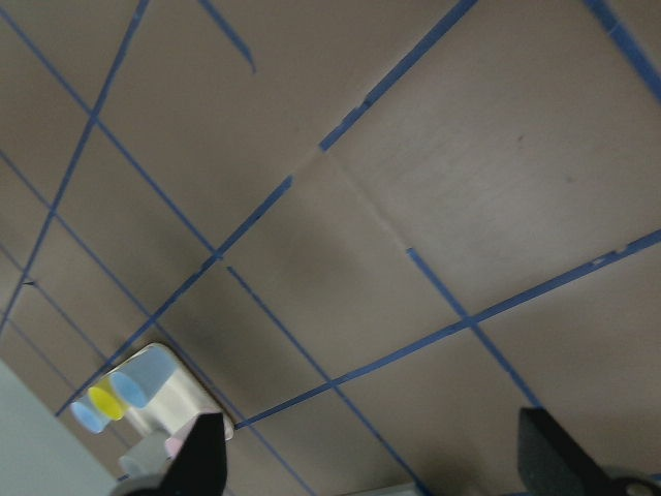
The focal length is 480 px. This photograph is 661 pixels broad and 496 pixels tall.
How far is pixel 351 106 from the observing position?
447mm

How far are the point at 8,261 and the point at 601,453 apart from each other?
1.001m

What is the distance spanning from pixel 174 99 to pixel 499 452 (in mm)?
569

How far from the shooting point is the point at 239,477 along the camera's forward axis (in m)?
0.953

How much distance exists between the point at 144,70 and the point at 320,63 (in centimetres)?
22.0

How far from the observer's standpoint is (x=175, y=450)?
2.622 feet

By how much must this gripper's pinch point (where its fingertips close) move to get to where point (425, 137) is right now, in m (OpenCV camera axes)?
(0.072, -0.158, 0.272)

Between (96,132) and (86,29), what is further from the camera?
(96,132)

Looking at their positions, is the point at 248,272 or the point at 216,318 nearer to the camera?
the point at 248,272

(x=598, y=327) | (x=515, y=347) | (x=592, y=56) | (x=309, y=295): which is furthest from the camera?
(x=309, y=295)

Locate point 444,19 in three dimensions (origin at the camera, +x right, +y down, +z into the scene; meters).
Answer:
(0.088, -0.181, 0.375)

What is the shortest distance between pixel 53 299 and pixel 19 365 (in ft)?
1.287

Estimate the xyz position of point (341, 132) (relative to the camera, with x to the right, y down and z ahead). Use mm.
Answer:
(9, -113, 465)

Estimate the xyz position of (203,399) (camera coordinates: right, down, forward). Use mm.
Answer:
(-224, 263, 842)

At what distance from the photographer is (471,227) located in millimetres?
458

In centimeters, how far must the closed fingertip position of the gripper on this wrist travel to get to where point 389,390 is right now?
48.7

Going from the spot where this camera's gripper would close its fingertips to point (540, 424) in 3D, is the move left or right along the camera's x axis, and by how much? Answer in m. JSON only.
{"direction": "right", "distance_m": 0.045}

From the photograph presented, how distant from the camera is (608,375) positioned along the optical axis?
1.563 ft

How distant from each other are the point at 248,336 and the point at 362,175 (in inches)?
13.19

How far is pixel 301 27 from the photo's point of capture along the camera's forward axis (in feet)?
1.403

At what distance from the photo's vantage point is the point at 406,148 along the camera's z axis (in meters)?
0.445

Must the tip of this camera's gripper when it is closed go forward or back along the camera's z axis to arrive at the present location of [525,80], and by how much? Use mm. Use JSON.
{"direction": "forward", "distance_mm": 213}

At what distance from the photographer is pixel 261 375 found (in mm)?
736

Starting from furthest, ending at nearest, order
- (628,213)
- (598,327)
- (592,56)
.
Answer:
(598,327) > (628,213) > (592,56)

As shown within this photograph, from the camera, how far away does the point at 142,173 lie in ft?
2.029

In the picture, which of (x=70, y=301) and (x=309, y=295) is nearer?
(x=309, y=295)

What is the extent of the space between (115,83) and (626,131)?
524 mm
